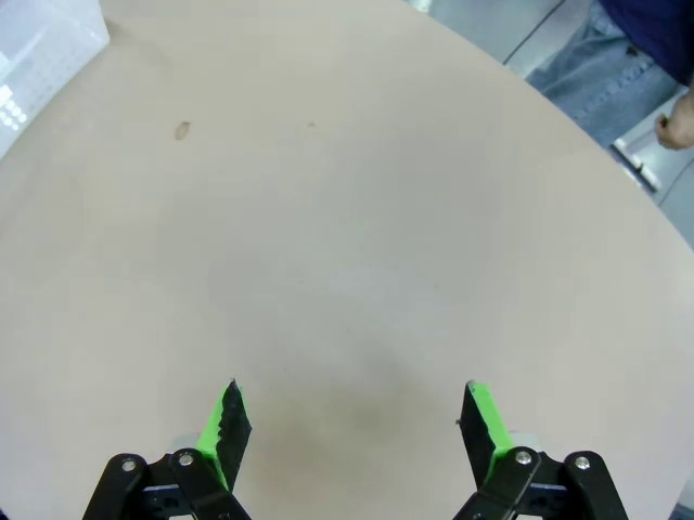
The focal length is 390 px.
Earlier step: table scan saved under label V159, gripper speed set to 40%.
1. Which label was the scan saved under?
V159
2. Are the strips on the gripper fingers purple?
No, they're bright green
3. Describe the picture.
An open gripper with black and green fingers is above a mostly empty beige table, with a translucent container at the upper left and a person in jeans standing at the upper right.
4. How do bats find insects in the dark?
Many bats use echolocation, making high-pitched calls and listening for the echoes.
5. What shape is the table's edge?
Curved, like a round table
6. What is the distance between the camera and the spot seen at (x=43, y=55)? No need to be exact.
~21 cm
